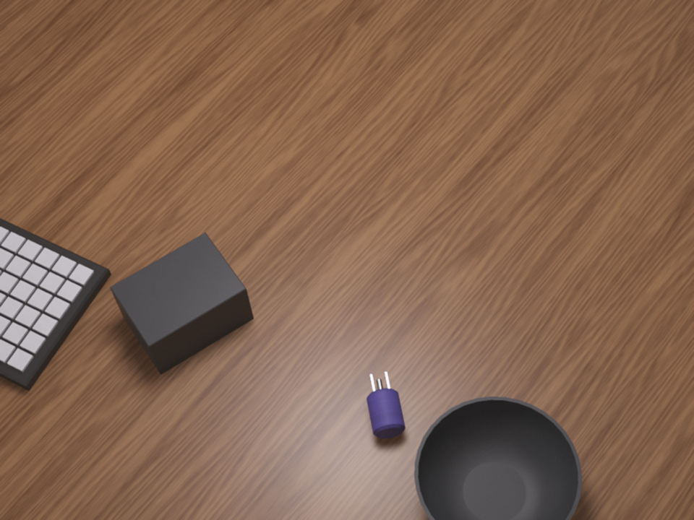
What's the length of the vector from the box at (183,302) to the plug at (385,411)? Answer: 0.194 m
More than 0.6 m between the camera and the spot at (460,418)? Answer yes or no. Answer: yes
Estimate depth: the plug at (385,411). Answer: 1.008 m
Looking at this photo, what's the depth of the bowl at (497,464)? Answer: 1.005 m
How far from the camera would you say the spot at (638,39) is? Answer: 1.224 m
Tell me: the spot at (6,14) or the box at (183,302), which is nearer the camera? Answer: the box at (183,302)
